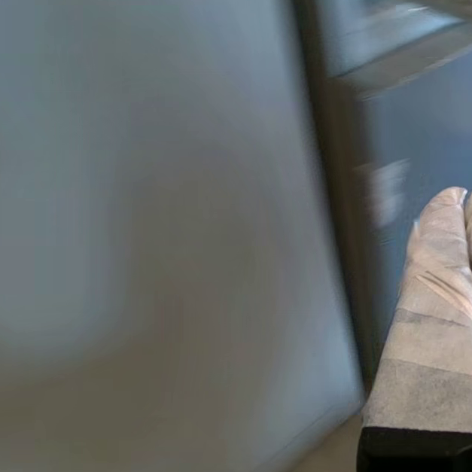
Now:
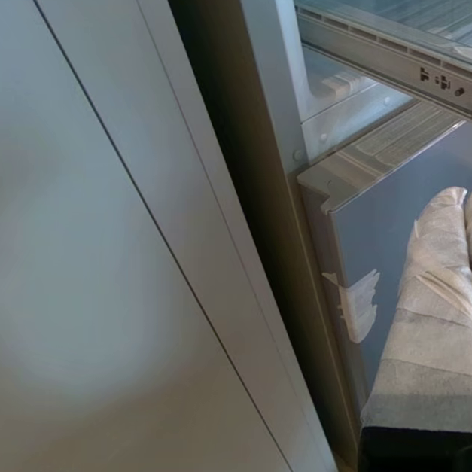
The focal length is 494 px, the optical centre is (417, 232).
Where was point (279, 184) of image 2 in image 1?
[326, 85]
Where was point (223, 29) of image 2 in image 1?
out of view
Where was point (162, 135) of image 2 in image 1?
[253, 29]
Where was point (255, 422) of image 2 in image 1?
[296, 300]
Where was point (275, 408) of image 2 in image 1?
[312, 293]
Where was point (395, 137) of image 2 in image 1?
[417, 55]
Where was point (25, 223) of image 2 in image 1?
[167, 76]
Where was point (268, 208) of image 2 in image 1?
[318, 106]
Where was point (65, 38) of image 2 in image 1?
out of view
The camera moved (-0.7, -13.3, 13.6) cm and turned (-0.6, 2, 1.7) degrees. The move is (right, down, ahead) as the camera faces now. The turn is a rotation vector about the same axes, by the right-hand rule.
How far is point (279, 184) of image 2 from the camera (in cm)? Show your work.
Same point in image 1: (326, 85)
Lens distortion: small
Corrected for the turn = (326, 85) rotated by (0.6, -2, -1.7) degrees = (303, 81)
Shift in y = 81 − 184 = -103 px
Pixels from centre = 81 − 232 = -151 px
Depth = (focal length × move down − pixels from centre × move ahead) ÷ shift = (494 × (-13.3) − (-151) × 13.6) ÷ (-103) = (-6570.2 − (-2053.6)) ÷ (-103) = -4516.6 ÷ (-103) = 43.9 cm
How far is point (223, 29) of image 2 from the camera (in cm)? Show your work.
Same point in image 1: out of view, so can't triangulate
Depth ≈ 33.9 cm
